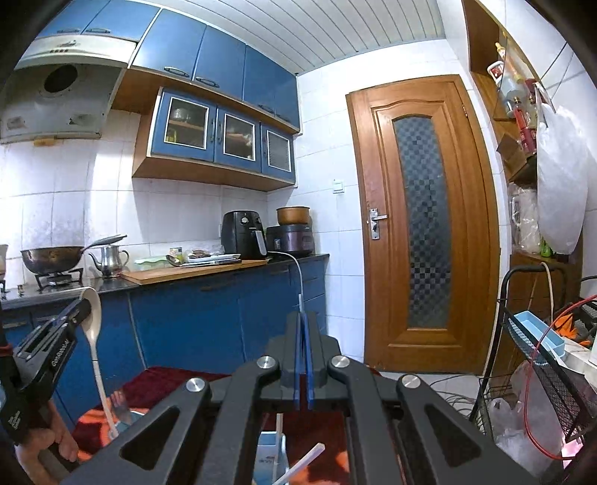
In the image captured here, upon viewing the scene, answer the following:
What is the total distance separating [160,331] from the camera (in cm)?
66.8

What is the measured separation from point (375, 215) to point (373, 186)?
177mm

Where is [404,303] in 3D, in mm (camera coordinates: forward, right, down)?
(1238, 621, 267)

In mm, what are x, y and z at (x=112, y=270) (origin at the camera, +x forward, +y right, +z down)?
(816, -884, 56)

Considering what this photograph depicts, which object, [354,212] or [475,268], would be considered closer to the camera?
[475,268]

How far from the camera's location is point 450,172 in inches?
40.54

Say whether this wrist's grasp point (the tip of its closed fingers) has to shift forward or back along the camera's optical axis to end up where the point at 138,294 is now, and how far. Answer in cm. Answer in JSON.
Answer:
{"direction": "forward", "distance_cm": 48.1}

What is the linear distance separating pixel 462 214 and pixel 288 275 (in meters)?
1.052

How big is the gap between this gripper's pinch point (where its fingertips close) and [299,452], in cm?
25.9

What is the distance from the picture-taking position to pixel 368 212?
1.305 meters

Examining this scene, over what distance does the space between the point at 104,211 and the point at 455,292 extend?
1.959 meters

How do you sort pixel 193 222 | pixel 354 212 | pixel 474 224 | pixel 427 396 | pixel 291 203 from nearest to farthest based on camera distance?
pixel 427 396
pixel 474 224
pixel 193 222
pixel 354 212
pixel 291 203

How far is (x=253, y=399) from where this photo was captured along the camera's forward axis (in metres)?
0.060

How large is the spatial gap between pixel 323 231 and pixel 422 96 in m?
1.186

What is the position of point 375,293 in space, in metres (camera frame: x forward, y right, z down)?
(1.312, 0.457, 0.205)

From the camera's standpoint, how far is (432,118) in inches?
40.34

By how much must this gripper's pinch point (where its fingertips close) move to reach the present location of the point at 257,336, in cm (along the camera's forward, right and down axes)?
(92.8, -20.4, 34.0)

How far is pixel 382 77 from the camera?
116.0cm

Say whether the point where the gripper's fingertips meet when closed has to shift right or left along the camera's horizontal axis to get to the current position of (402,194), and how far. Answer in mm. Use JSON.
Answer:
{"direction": "right", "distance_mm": 591}

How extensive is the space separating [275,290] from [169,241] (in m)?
0.679

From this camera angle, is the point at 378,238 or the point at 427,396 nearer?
the point at 427,396

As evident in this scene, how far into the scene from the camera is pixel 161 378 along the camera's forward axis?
1.316 ft

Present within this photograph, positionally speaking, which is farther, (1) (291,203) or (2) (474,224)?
(1) (291,203)

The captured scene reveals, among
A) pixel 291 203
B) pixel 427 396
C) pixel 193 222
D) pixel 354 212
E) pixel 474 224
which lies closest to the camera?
pixel 427 396

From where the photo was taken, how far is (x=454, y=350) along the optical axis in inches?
42.19

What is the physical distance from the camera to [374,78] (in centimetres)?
119.4

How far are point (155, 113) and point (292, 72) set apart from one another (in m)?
1.333
